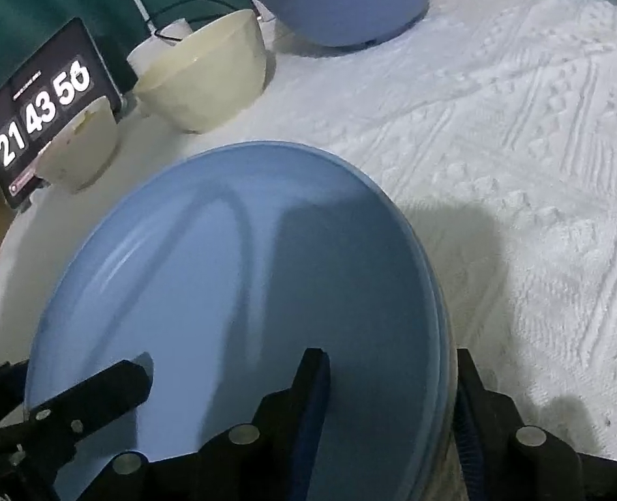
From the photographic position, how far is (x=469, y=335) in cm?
12.5

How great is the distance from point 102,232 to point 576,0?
360mm

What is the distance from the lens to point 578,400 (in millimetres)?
94

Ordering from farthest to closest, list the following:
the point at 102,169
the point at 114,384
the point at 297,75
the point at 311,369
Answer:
the point at 102,169 → the point at 297,75 → the point at 114,384 → the point at 311,369

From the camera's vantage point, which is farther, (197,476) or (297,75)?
(297,75)

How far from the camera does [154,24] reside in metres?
0.440

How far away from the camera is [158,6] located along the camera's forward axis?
433 mm

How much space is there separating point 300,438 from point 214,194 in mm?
129

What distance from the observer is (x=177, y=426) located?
0.142 metres

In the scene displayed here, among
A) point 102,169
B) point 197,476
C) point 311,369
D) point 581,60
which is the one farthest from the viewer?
point 102,169

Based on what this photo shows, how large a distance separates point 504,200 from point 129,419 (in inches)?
7.24

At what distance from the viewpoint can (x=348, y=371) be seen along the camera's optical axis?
0.122 m

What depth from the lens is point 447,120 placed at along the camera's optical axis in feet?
0.638

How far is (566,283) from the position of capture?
116mm

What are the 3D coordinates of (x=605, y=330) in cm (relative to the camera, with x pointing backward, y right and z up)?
(-10.0, 9.3, -2.6)

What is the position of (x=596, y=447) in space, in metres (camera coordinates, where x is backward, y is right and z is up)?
(-0.083, 0.079, -0.058)

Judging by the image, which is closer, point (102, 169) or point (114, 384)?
point (114, 384)

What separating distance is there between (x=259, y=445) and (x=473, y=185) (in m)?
0.137

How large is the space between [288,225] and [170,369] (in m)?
0.078

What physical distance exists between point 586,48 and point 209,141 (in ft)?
0.926

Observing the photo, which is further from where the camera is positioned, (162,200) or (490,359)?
(162,200)

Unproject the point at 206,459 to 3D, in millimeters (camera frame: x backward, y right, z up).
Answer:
(-71, -22, -41)

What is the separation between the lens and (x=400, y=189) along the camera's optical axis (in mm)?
180
